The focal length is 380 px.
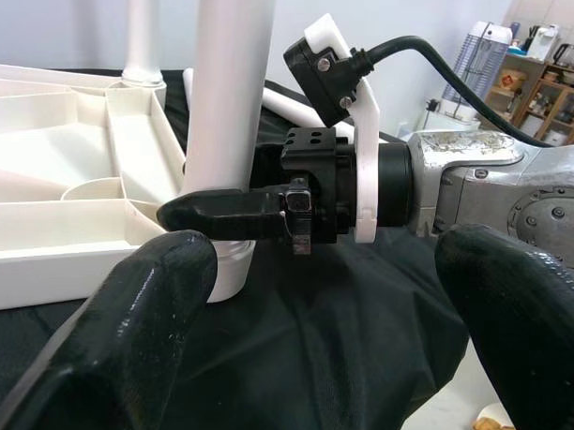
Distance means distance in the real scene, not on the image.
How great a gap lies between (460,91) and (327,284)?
12.7cm

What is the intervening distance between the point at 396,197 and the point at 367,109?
1.81 inches

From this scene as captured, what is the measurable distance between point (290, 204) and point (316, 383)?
3.25 inches

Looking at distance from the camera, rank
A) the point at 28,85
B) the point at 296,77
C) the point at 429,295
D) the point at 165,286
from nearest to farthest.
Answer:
1. the point at 165,286
2. the point at 296,77
3. the point at 429,295
4. the point at 28,85

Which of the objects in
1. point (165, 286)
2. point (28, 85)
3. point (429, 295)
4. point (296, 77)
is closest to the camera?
point (165, 286)

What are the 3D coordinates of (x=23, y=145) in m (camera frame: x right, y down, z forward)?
(-0.192, -0.051, 0.280)

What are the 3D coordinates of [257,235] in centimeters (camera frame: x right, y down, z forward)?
(-1.3, 1.0, 17.8)

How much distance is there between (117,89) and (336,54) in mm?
271

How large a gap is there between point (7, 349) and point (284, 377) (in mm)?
118

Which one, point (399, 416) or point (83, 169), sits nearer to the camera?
point (399, 416)

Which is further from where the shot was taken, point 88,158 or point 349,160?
point 88,158

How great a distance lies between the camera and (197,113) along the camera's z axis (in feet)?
0.579

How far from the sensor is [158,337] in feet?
0.223

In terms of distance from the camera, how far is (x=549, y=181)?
0.158 metres

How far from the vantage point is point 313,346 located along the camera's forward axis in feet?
0.622

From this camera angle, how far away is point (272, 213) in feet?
0.562

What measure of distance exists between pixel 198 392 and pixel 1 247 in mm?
121

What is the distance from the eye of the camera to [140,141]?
0.334 metres

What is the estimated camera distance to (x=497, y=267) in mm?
76

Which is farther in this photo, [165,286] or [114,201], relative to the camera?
[114,201]

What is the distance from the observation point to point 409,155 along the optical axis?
0.192 metres

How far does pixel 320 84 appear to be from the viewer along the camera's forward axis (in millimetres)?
168

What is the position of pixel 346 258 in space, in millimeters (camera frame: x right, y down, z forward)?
(40, 29, 257)
